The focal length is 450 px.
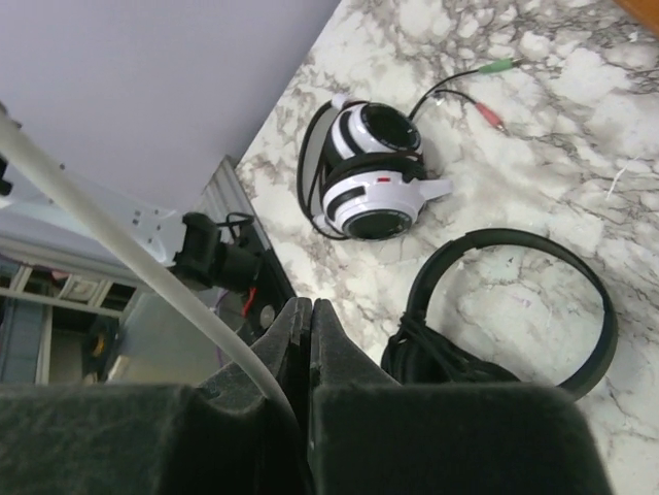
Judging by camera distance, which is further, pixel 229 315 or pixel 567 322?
pixel 229 315

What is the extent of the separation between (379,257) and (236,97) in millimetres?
455

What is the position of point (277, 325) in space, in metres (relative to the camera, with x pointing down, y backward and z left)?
(0.020, -0.115, 0.013)

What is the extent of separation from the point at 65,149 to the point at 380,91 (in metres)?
0.516

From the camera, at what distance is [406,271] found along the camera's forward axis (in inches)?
17.57

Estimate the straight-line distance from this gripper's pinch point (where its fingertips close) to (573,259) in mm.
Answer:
245

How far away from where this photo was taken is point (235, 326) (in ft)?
2.112

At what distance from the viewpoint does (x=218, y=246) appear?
1.919 feet

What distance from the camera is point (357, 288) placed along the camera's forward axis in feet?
1.604

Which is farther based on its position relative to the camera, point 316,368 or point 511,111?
point 511,111

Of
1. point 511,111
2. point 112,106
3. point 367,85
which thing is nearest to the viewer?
point 511,111

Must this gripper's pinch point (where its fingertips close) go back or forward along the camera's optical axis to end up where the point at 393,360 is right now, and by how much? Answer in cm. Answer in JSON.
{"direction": "forward", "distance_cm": 20.1}

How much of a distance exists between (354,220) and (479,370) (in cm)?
16.9

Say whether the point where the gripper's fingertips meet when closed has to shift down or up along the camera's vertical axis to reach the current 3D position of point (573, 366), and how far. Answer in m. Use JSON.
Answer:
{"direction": "down", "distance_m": 0.064}

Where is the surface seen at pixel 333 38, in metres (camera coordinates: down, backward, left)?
(-0.317, -0.679, -0.005)

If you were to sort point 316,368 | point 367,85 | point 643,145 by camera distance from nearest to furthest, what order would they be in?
point 316,368 < point 643,145 < point 367,85

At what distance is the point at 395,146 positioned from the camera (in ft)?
1.354

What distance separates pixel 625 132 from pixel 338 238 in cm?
27.5

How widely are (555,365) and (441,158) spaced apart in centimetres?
22.7

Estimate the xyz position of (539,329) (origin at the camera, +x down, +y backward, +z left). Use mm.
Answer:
(62, -335, -158)

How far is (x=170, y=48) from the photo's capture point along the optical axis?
0.689 metres

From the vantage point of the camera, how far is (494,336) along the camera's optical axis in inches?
14.16

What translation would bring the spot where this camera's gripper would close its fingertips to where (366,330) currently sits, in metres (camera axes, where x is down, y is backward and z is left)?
(0.066, -0.313, -0.043)

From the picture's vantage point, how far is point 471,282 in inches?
15.32

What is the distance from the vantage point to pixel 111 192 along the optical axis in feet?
1.482

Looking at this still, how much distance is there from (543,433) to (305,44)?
32.35 inches

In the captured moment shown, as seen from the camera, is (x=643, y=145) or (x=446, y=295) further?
(x=446, y=295)
